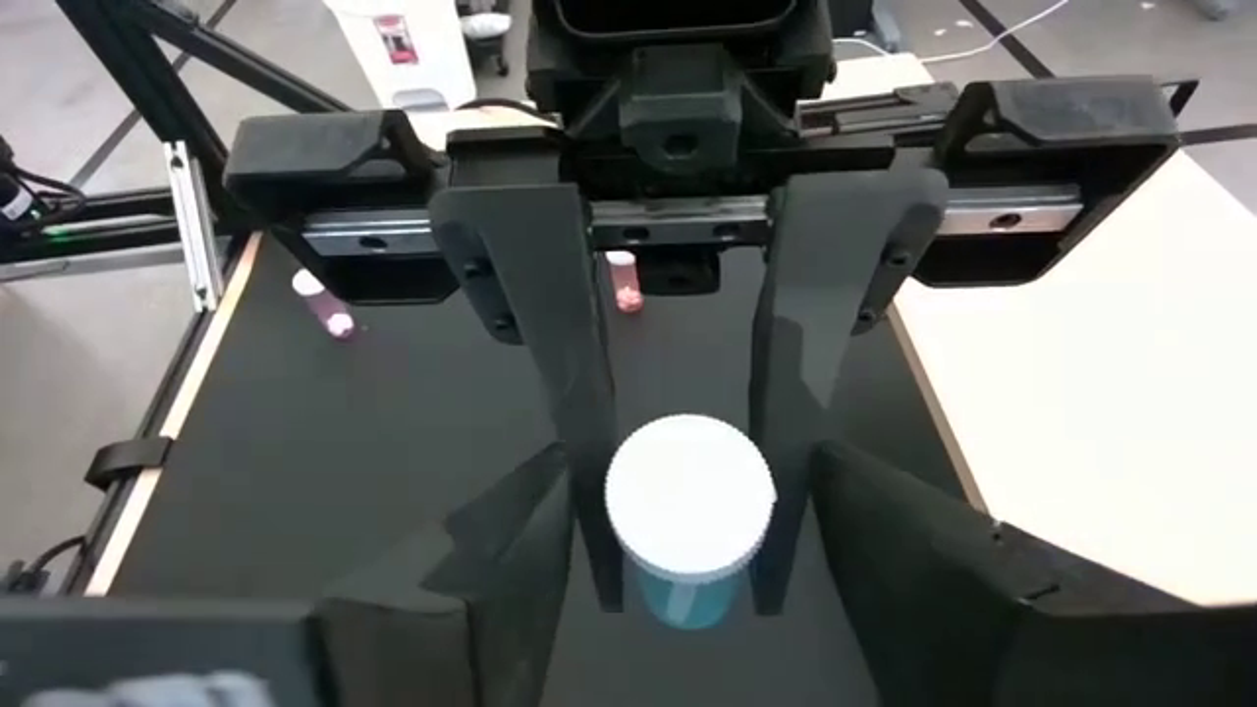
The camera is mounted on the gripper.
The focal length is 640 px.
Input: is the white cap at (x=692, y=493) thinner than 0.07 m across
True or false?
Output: True.
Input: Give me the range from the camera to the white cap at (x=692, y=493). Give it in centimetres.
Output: Approximately 10.2 cm.
